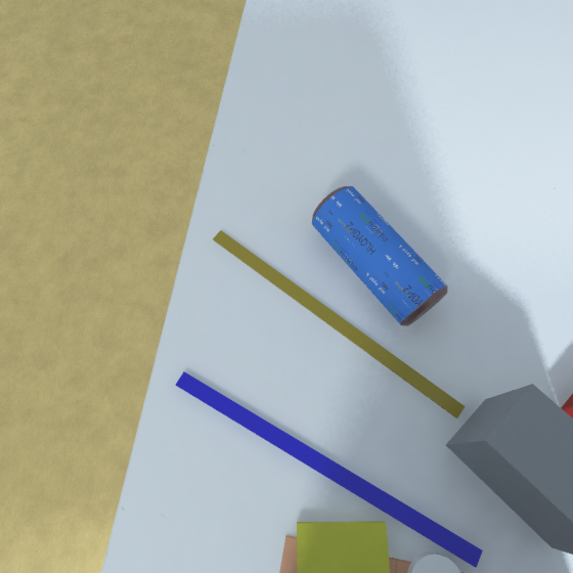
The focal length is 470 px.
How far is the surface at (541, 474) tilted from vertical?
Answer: 90 deg
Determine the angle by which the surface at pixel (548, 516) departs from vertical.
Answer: 0 deg
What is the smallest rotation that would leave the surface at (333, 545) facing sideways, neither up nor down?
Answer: 90 deg
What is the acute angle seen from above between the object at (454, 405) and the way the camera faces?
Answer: 51 deg
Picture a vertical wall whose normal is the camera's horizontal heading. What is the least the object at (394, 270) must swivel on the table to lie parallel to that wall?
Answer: 53 deg
